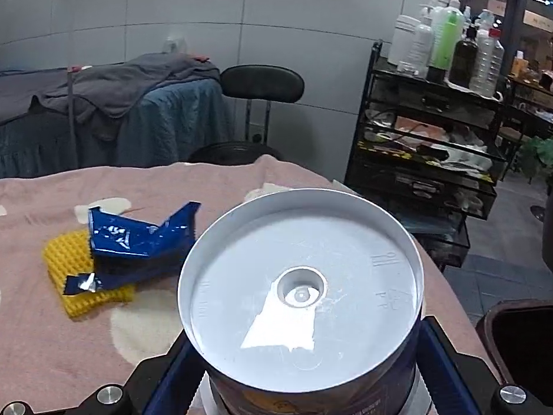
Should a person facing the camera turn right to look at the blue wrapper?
Yes.

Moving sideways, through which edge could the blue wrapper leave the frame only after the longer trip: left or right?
Right.

